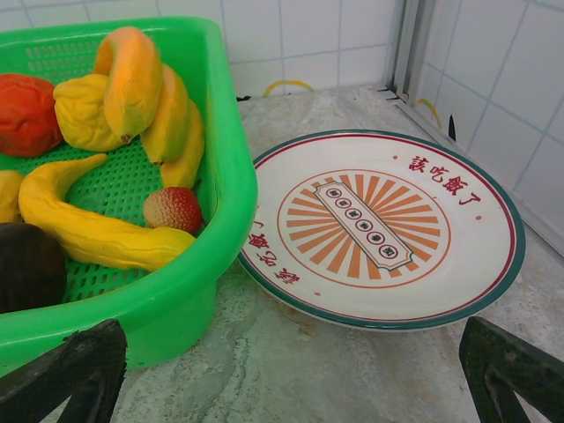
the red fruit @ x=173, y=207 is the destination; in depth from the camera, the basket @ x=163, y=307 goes farther
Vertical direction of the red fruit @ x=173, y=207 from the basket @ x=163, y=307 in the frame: up
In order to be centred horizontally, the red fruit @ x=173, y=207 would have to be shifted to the right.
